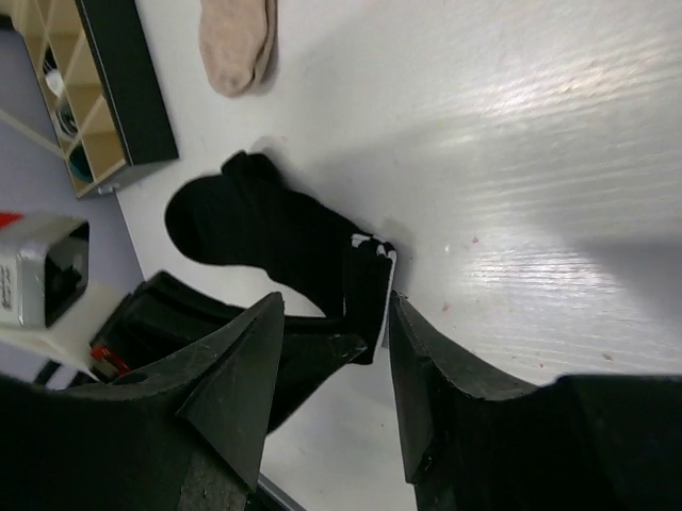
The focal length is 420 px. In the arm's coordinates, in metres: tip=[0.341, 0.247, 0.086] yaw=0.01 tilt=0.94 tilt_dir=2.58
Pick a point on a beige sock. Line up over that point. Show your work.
Beige sock: pixel (238, 27)
Going straight down, the gripper lands at: (459, 251)
Error right in the image ≈ -0.165 m
Error up in the image ≈ 0.101 m
Image right, in the arm's axes = (cos(yaw), sin(yaw)) = (cos(0.01), sin(0.01)) = (1.000, 0.010)
Image up, in the arm's axes = (-sin(yaw), cos(yaw)) = (-0.010, 1.000)
Move = error right × image right + error up × image up = -0.165 × (1.000, 0.010) + 0.101 × (-0.010, 1.000) = (-0.166, 0.099) m
Target = tip + move = (0.341, 0.247) + (-0.166, 0.099) = (0.175, 0.346) m
Distance to move = √((-0.166)² + 0.099²) = 0.193 m
Lined up already (within 0.02 m)? 0.193 ≥ 0.02, so no
